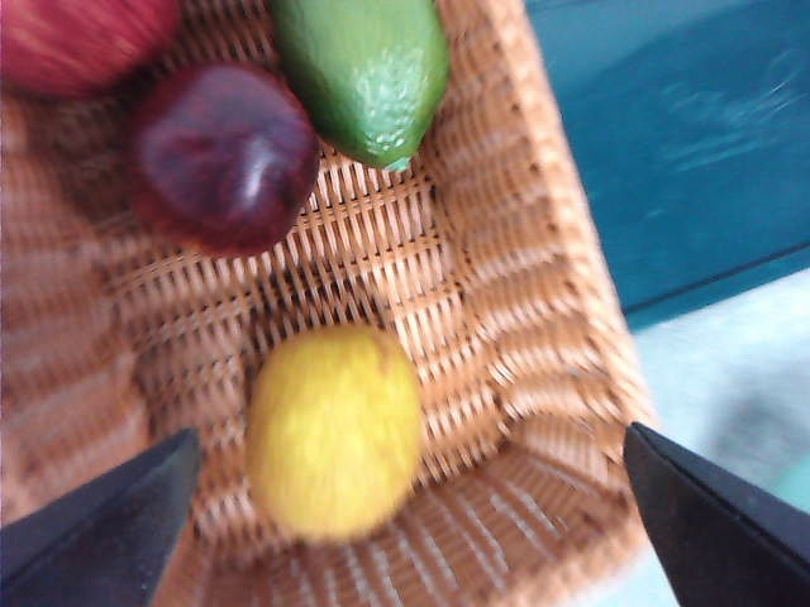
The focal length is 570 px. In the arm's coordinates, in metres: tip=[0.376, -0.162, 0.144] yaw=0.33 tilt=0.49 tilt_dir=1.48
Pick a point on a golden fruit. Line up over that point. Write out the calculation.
Golden fruit: at (333, 430)
Where the gripper would land: (378, 414)
Error right in the picture ≈ -0.014 m
Error up in the picture ≈ -0.004 m
Picture right, in the arm's axes = (cos(yaw), sin(yaw)) = (cos(0.33), sin(0.33)) = (0.946, 0.324)
Picture up, in the arm's axes = (-sin(yaw), cos(yaw)) = (-0.324, 0.946)
Move = error right · picture right + error up · picture up = -0.014 · (0.946, 0.324) + (-0.004) · (-0.324, 0.946) = (-0.012, -0.008) m
New position = tip + move = (0.376, -0.162) + (-0.012, -0.008) = (0.364, -0.170) m
Length of the move = √((-0.012)² + (-0.008)²) = 0.014 m
Already lined up (within 0.02 m)? 0.014 < 0.02, so yes
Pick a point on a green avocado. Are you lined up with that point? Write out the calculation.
Green avocado: at (365, 70)
Where the gripper would land: (378, 414)
Error right in the picture ≈ -0.005 m
Error up in the picture ≈ 0.109 m
Picture right, in the arm's axes = (cos(yaw), sin(yaw)) = (cos(0.33), sin(0.33)) = (0.946, 0.324)
Picture up, in the arm's axes = (-sin(yaw), cos(yaw)) = (-0.324, 0.946)
Move = error right · picture right + error up · picture up = -0.005 · (0.946, 0.324) + 0.109 · (-0.324, 0.946) = (-0.040, 0.101) m
New position = tip + move = (0.376, -0.162) + (-0.040, 0.101) = (0.336, -0.061) m
Length of the move = √((-0.040)² + 0.101²) = 0.109 m
Lined up (within 0.02 m)? 0.109 ≥ 0.02, so no
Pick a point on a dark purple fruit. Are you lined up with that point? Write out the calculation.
Dark purple fruit: at (225, 154)
Where the gripper would land: (378, 414)
Error right in the picture ≈ -0.046 m
Error up in the picture ≈ 0.077 m
Picture right, in the arm's axes = (cos(yaw), sin(yaw)) = (cos(0.33), sin(0.33)) = (0.946, 0.324)
Picture up, in the arm's axes = (-sin(yaw), cos(yaw)) = (-0.324, 0.946)
Move = error right · picture right + error up · picture up = -0.046 · (0.946, 0.324) + 0.077 · (-0.324, 0.946) = (-0.068, 0.058) m
New position = tip + move = (0.376, -0.162) + (-0.068, 0.058) = (0.308, -0.104) m
Length of the move = √((-0.068)² + 0.058²) = 0.089 m
Lined up (within 0.02 m)? 0.089 ≥ 0.02, so no
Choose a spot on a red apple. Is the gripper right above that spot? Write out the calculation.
Red apple: at (76, 38)
Where the gripper would land: (378, 414)
Error right in the picture ≈ -0.087 m
Error up in the picture ≈ 0.108 m
Picture right, in the arm's axes = (cos(yaw), sin(yaw)) = (cos(0.33), sin(0.33)) = (0.946, 0.324)
Picture up, in the arm's axes = (-sin(yaw), cos(yaw)) = (-0.324, 0.946)
Move = error right · picture right + error up · picture up = -0.087 · (0.946, 0.324) + 0.108 · (-0.324, 0.946) = (-0.117, 0.074) m
New position = tip + move = (0.376, -0.162) + (-0.117, 0.074) = (0.259, -0.088) m
Length of the move = √((-0.117)² + 0.074²) = 0.138 m
Lined up (within 0.02 m)? 0.138 ≥ 0.02, so no
